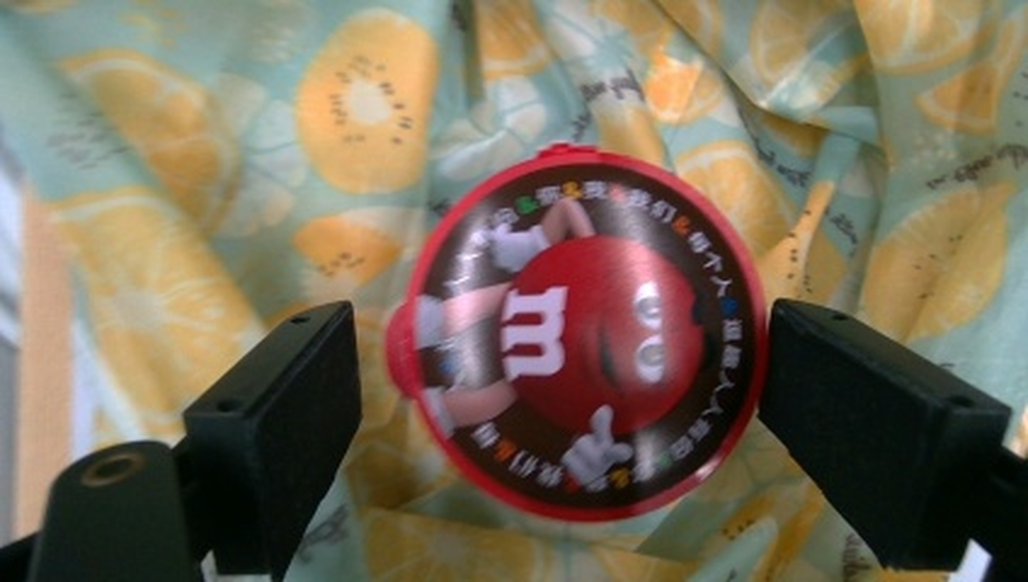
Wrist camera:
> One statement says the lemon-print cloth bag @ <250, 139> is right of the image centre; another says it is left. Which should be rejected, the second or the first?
The first.
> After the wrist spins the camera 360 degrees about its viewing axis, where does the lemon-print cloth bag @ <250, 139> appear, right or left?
Left.
